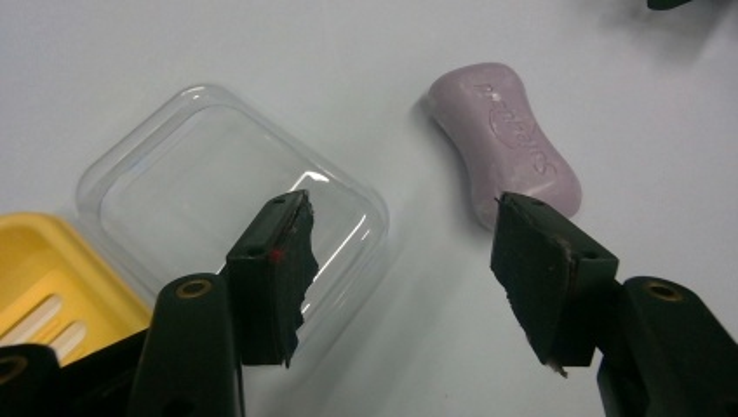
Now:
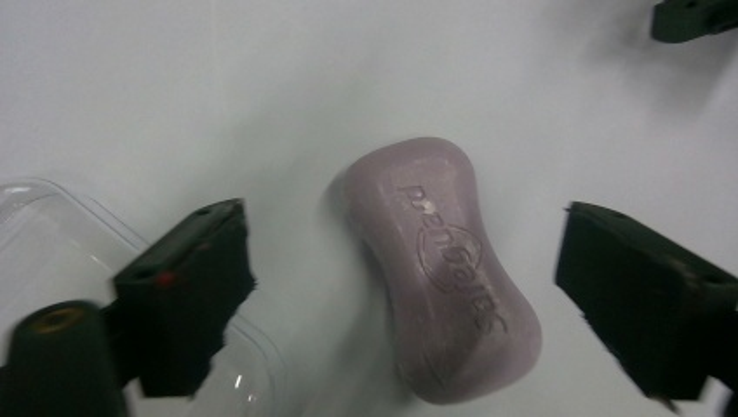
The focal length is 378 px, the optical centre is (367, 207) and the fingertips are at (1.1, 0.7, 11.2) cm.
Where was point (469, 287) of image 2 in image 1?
[528, 145]
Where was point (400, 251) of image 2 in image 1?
[476, 124]
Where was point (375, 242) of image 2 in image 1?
[456, 124]
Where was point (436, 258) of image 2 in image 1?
[503, 127]
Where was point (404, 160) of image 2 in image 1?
[476, 70]
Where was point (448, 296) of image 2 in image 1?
[513, 150]
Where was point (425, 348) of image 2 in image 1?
[499, 182]
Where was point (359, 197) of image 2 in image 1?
[444, 94]
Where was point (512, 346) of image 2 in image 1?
[562, 183]
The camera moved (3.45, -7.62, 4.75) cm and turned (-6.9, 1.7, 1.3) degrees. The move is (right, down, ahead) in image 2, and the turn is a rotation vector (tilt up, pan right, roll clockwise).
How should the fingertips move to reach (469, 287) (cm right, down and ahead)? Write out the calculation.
Match in image 1: (528, 145)
Lens distortion: small
With the camera's turn undone = (528, 145) rotated by (6.9, -1.7, -1.3) degrees = (517, 95)
Shift in y = 95 - 287 = -192 px
Pixels from centre = 95 - 207 = -112 px
Depth = (focal length * move down - pixels from centre * move ahead) / shift = (378 * (-7.62) - (-112) * 4.75) / (-192) = (-2880.36 - (-532)) / (-192) = -2348.36 / (-192) = 12.2 cm
Right of the camera = (x - centre x) * depth / focal length = (469 - 367) * 12.2 / 378 = 3.3 cm
Down from the camera = (y - centre y) * depth / focal length = (287 - 207) * 12.2 / 378 = 2.6 cm
Offset = (right, down, depth) - fingertips = (3.3, 2.6, 12.2) - (1.1, 0.7, 11.2) = (2.2, 1.9, 1.0) cm
Between the fingers? no
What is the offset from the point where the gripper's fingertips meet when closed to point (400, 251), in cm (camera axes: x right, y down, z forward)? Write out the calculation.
Match in image 1: (476, 124)
Lens distortion: small
With the camera's turn undone = (476, 124) rotated by (6.9, -1.7, -1.3) degrees = (465, 73)
Shift in y = 73 - 251 = -178 px
Pixels from centre = 73 - 207 = -134 px
Depth = (focal length * move down - pixels from centre * move ahead) / shift = (378 * (-7.62) - (-134) * 4.75) / (-178) = (-2880.36 - (-636.5)) / (-178) = -2243.86 / (-178) = 12.6 cm
Right of the camera = (x - centre x) * depth / focal length = (400 - 367) * 12.6 / 378 = 1.1 cm
Down from the camera = (y - centre y) * depth / focal length = (251 - 207) * 12.6 / 378 = 1.5 cm
Offset = (right, down, depth) - fingertips = (1.1, 1.5, 12.6) - (1.1, 0.7, 11.2) = (0.0, 0.8, 1.4) cm
Between the fingers? maybe
